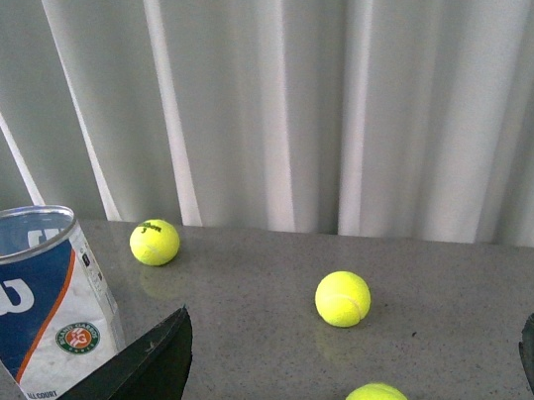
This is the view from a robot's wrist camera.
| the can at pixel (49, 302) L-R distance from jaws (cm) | left 18.7 |
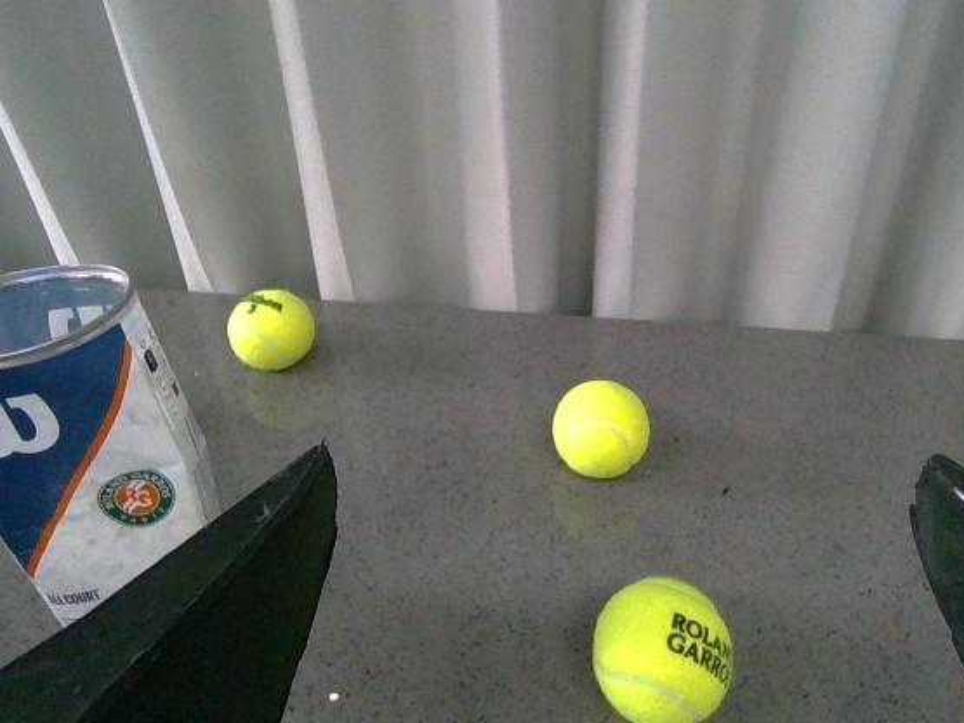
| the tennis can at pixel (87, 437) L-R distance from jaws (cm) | left 18.6 |
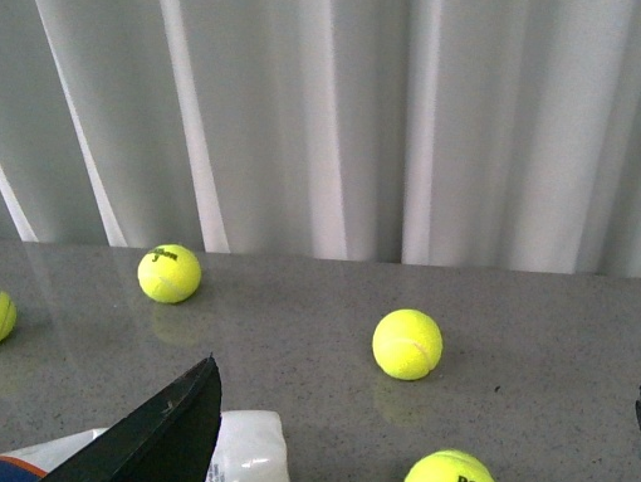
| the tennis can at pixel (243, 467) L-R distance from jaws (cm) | left 10.1 |
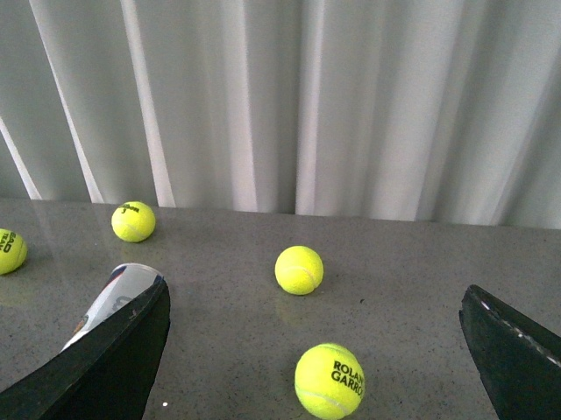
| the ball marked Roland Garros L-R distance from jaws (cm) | right 3.5 |
